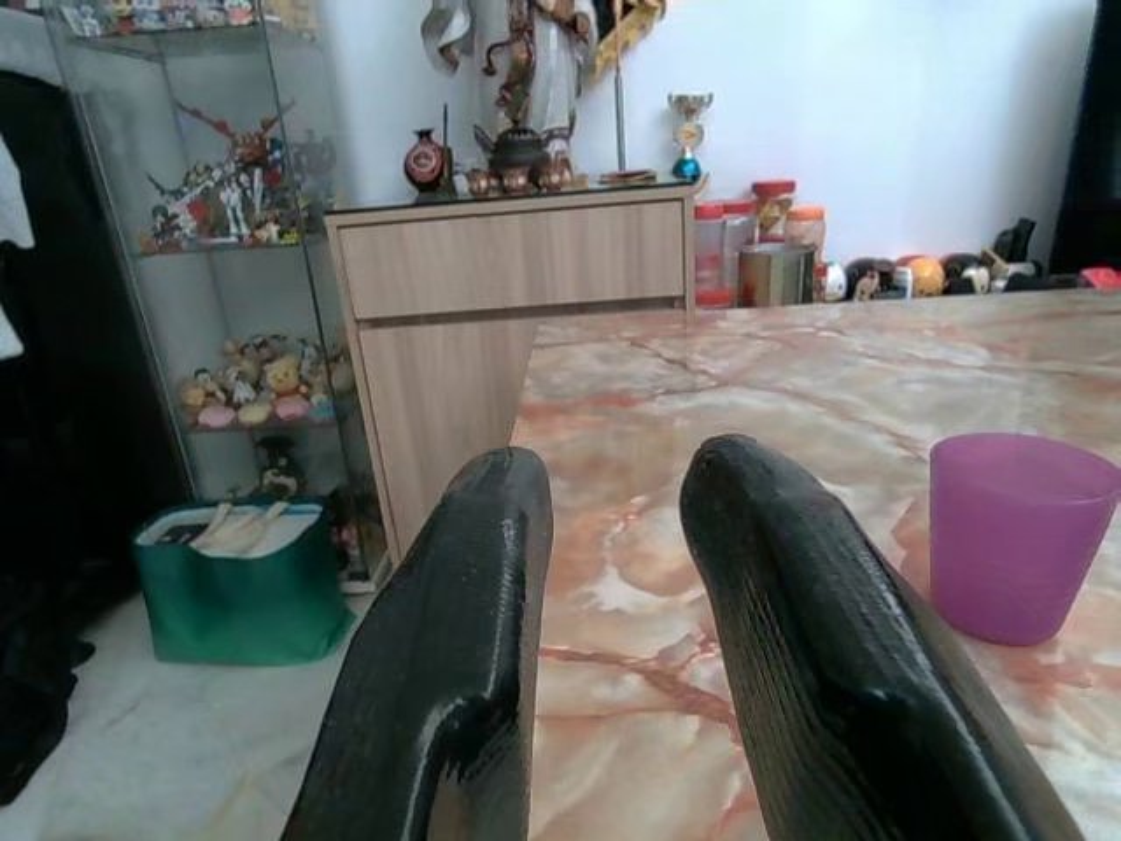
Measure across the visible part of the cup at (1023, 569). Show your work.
Real span ≈ 9.7 cm
Endpoints: (1022, 645), (1026, 435)
Span in pixels = √((1026 - 1022)² + (645 - 435)²) = 210 px
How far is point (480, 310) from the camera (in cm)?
116.8
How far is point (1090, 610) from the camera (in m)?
0.343
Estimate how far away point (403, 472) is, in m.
1.279
